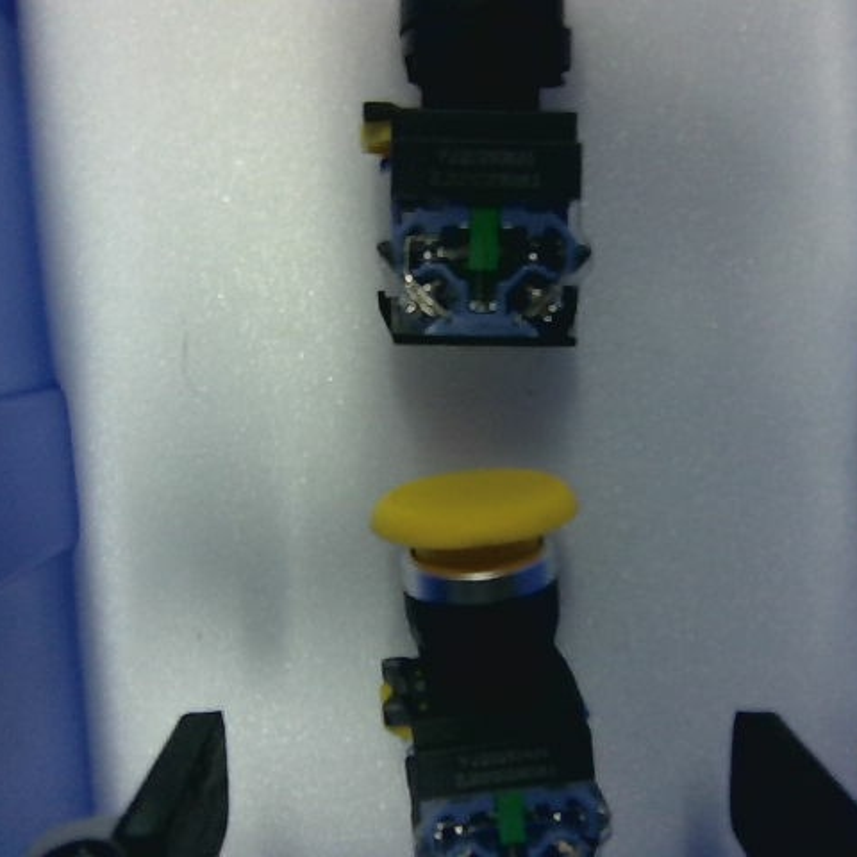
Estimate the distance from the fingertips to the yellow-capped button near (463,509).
0.043 m.
